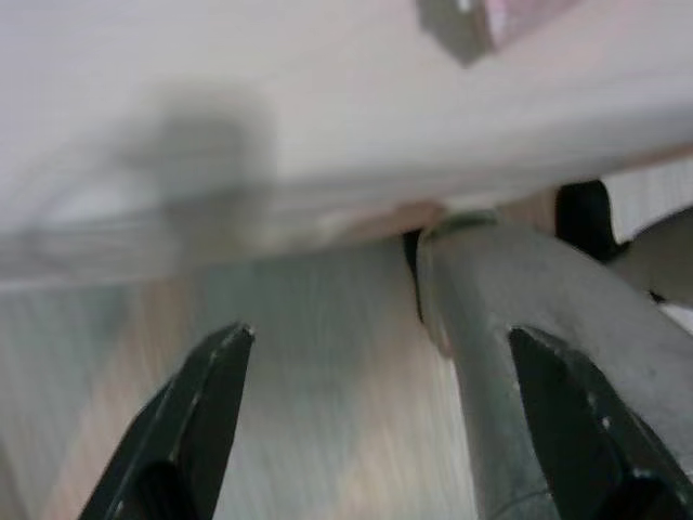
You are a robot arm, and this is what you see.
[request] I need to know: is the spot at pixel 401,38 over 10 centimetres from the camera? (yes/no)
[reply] yes
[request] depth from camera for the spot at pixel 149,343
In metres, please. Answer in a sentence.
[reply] The depth of the spot at pixel 149,343 is 0.618 metres.
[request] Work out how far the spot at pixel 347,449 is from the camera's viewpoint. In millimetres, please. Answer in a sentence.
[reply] Measured from the camera, the spot at pixel 347,449 is 636 millimetres away.
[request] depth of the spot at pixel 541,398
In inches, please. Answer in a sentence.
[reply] From the viewpoint of this photo, the spot at pixel 541,398 is 3.8 inches away.
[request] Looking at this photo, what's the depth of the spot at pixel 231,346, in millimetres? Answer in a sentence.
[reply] In this image, the depth of the spot at pixel 231,346 is roughly 95 millimetres.
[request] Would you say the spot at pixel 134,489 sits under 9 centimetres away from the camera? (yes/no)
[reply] yes
